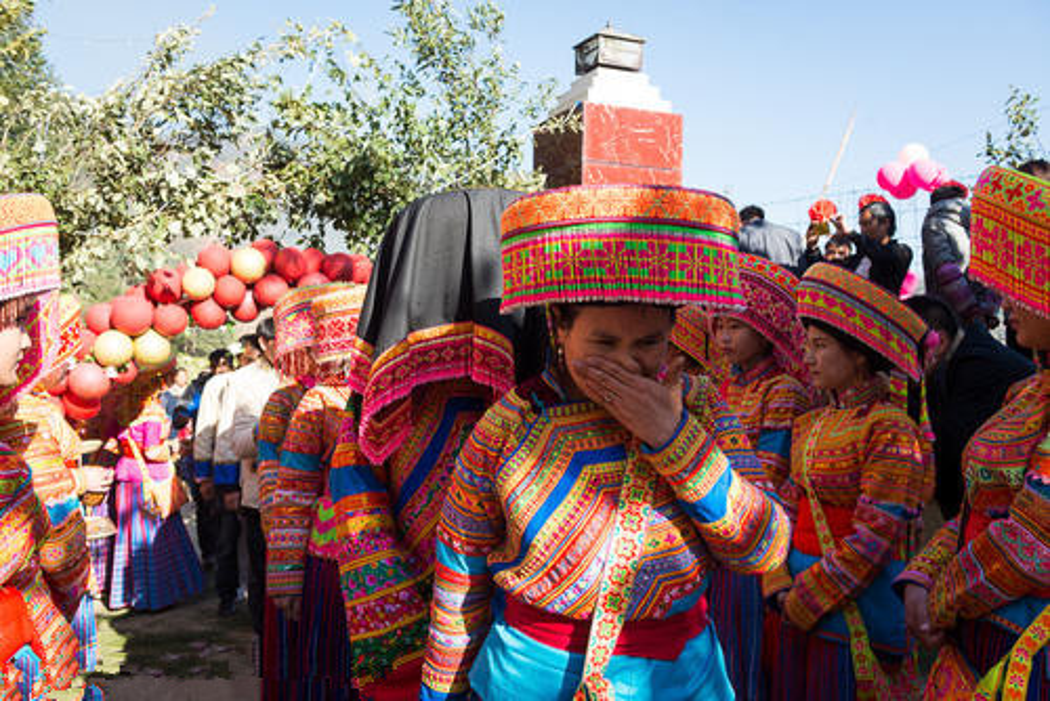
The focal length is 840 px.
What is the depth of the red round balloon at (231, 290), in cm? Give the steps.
Edge pixels: (229, 274), (229, 309)
Real size ≈ 22.3 cm
Size in the image = 309 - 274 = 35 px
Distance from the camera = focal length * real size / size in the image = 840 * 22.3 / 35 = 535.2 cm
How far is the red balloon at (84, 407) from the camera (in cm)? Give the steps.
Edge pixels: (62, 401), (101, 408)
Real size ≈ 22.8 cm
Size in the image = sqrt((101 - 62)^2 + (408 - 401)^2) = 40 px
Distance from the camera = focal length * real size / size in the image = 840 * 22.8 / 40 = 478.8 cm
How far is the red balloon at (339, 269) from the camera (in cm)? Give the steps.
Edge pixels: (321, 267), (353, 267)
Real size ≈ 20.0 cm
Size in the image = 353 - 321 = 32 px
Distance from the camera = focal length * real size / size in the image = 840 * 20.0 / 32 = 525.0 cm
